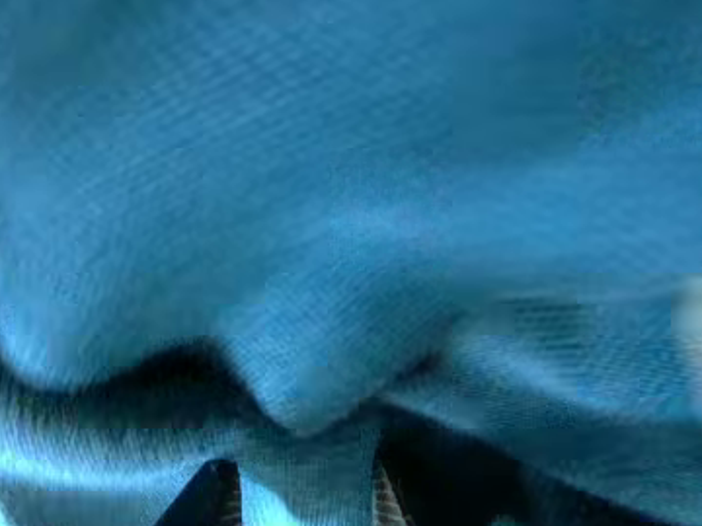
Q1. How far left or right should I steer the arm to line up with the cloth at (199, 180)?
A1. Left 0.5 inches

